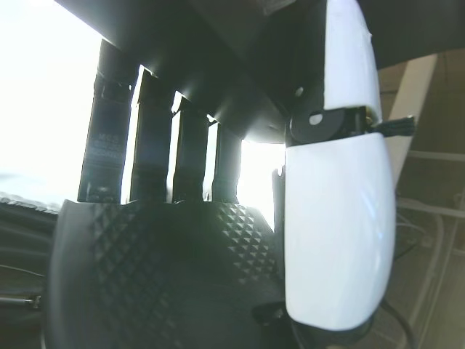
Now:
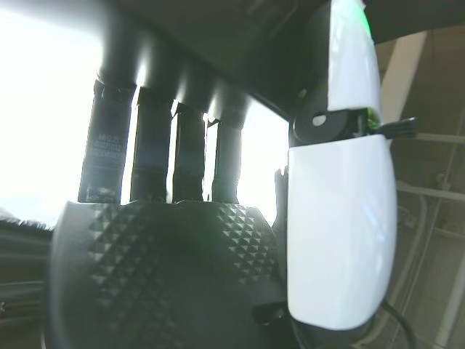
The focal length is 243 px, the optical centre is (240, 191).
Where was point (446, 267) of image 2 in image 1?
out of view
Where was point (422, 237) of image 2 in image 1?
[440, 258]
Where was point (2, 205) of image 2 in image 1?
[56, 202]
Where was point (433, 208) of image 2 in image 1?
[450, 228]
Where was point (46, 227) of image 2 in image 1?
hidden
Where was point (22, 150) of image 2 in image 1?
[76, 157]
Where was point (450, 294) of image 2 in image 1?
out of view
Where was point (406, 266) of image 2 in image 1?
[424, 288]
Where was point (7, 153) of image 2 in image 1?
[65, 159]
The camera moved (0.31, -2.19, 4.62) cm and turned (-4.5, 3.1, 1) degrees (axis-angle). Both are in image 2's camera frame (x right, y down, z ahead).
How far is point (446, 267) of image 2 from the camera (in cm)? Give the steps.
Same point in image 1: out of view, so can't triangulate
Estimated depth: about 167.7 cm
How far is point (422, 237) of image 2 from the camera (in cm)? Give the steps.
Same point in image 1: (440, 258)
Lens distortion: too large to triangulate
Estimated depth: about 178.8 cm
